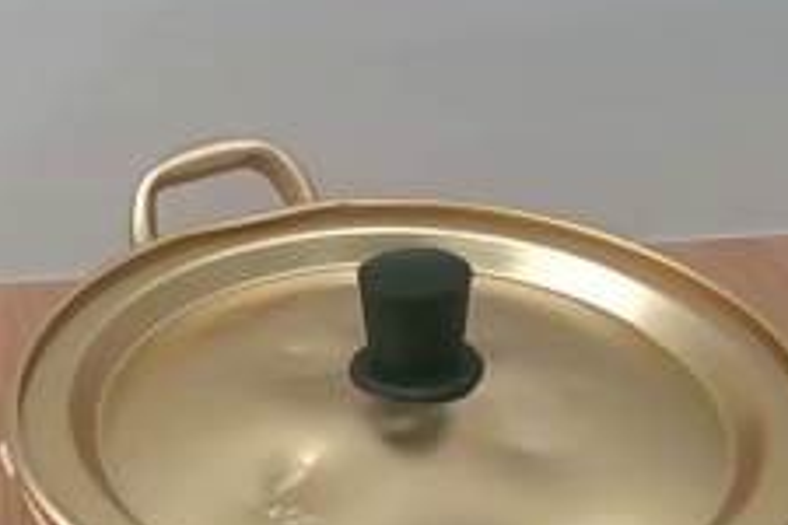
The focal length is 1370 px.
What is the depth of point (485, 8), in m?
0.459
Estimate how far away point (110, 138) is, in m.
0.472
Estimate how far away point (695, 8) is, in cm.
46.4
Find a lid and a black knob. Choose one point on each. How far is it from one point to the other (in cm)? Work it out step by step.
Lid: pixel (358, 432), depth ≈ 27.3 cm
Black knob: pixel (418, 362), depth ≈ 27.8 cm
Difference in the image plane ≈ 1.9 cm
Depth difference = 27.8 - 27.3 = 0.5 cm
Total distance = sqrt(difference in the image plane^2 + depth difference^2) = sqrt(1.9^2 + 0.5^2) = 2.0 cm
